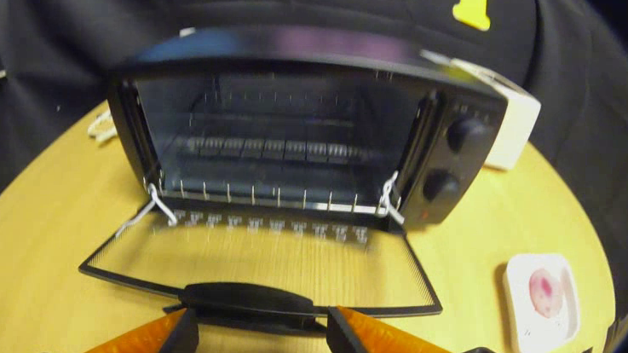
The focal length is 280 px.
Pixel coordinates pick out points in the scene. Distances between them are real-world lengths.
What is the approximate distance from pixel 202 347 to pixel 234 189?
17.7 centimetres

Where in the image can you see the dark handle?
(249,300)

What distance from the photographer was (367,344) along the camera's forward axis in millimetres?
97

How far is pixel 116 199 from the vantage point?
0.297 meters

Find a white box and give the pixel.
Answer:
(518, 120)

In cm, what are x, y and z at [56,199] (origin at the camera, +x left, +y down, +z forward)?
(37.6, 2.9, 28.2)

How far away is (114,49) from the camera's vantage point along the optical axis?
55.0 cm

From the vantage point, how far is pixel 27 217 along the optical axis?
24.2cm

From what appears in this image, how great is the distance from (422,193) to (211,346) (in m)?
0.237

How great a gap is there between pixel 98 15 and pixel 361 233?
2.830 feet

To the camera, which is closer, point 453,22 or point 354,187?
point 354,187

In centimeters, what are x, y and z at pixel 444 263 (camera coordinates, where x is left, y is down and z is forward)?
(-15.0, 10.4, 27.4)

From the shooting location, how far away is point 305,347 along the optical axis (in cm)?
18.5

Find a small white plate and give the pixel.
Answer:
(527, 337)

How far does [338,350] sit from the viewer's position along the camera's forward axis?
11.2cm

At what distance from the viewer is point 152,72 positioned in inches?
6.59

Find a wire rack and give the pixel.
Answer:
[267,153]

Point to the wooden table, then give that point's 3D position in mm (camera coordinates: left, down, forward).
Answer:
(37,264), at (320, 114, 189)

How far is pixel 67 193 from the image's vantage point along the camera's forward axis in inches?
11.55

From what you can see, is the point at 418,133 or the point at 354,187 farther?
the point at 354,187

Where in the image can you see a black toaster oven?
(301,127)

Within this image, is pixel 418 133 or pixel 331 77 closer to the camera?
pixel 331 77

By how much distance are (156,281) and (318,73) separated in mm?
245
